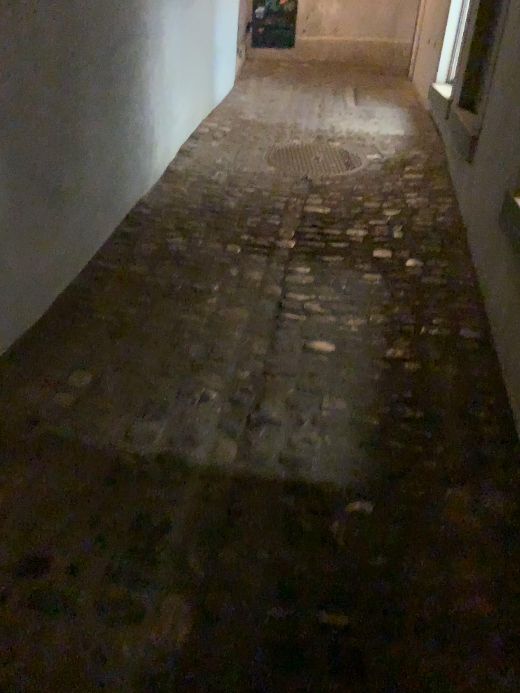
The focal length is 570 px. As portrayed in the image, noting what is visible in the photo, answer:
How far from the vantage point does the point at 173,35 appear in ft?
12.2

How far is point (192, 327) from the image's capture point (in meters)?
2.14

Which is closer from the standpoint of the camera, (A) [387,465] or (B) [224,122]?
(A) [387,465]

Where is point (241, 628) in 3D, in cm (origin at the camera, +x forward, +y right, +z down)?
(122, -4, 61)

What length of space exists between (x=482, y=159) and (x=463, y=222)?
0.35m

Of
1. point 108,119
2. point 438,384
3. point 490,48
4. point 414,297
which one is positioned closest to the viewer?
point 438,384

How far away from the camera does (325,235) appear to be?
292 centimetres

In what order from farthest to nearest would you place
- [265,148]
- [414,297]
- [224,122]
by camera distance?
[224,122] → [265,148] → [414,297]

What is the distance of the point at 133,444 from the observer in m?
1.63

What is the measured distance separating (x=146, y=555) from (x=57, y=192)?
1.41 metres

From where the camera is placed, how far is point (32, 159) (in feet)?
6.39

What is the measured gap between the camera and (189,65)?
13.8 ft

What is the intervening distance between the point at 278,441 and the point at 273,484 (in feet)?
0.54

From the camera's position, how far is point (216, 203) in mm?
3219

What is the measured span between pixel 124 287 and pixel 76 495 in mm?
1087

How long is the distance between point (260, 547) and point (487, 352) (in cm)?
113

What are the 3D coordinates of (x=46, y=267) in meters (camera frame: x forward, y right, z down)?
(2.11, -0.79, -0.26)

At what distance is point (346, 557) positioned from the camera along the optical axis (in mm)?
1346

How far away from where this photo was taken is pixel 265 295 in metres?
2.38

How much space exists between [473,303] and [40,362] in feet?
5.46

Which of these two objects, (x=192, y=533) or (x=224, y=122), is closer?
(x=192, y=533)

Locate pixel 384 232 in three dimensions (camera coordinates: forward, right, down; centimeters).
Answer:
(296, 65, -55)
